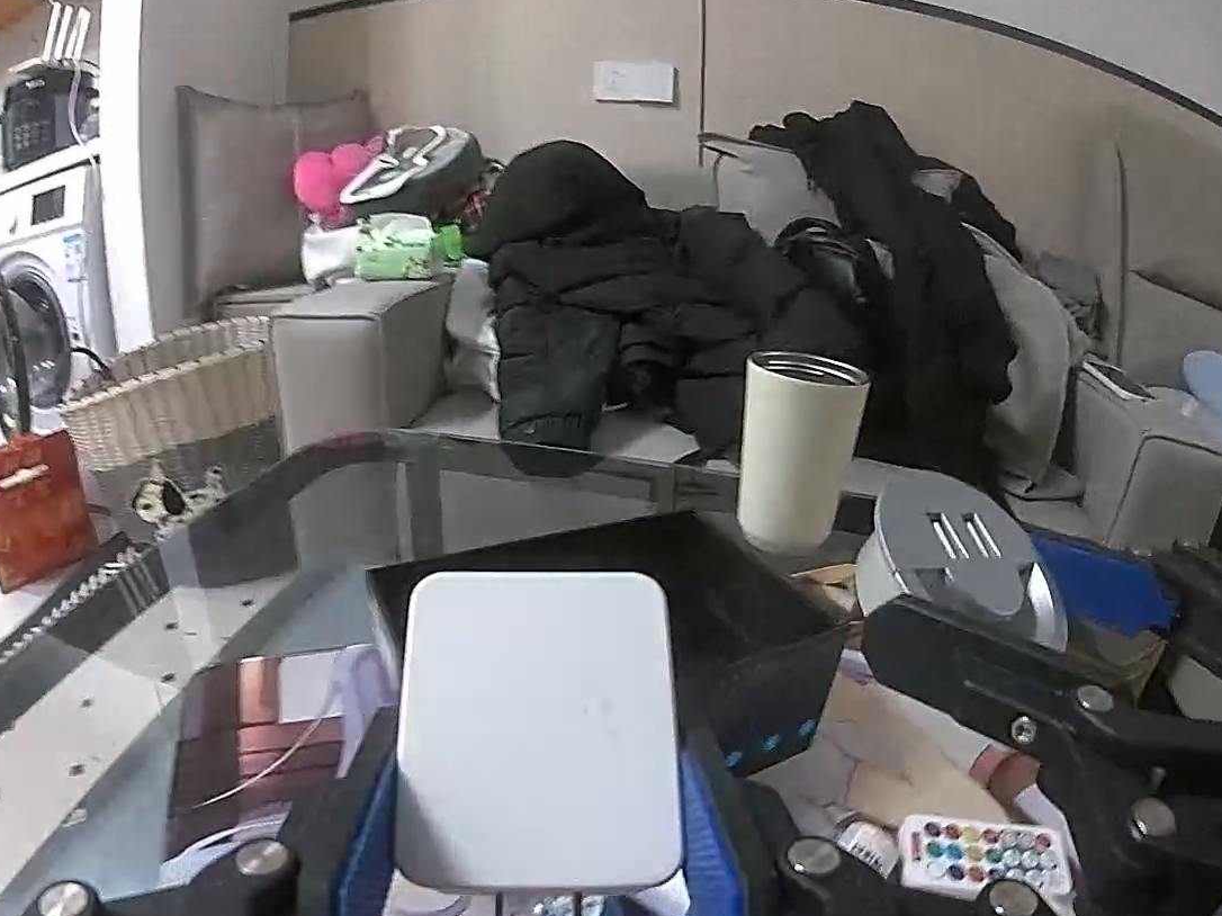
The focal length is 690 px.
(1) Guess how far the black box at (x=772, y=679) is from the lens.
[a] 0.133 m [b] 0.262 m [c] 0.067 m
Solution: [b] 0.262 m
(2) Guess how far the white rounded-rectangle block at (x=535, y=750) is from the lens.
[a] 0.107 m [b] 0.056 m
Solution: [a] 0.107 m
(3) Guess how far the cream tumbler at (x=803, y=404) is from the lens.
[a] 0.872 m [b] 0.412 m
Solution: [b] 0.412 m
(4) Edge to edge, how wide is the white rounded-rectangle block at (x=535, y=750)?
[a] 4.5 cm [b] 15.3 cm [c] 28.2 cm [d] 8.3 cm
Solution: [a] 4.5 cm
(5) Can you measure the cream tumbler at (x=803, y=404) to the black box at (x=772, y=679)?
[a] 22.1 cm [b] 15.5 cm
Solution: [a] 22.1 cm
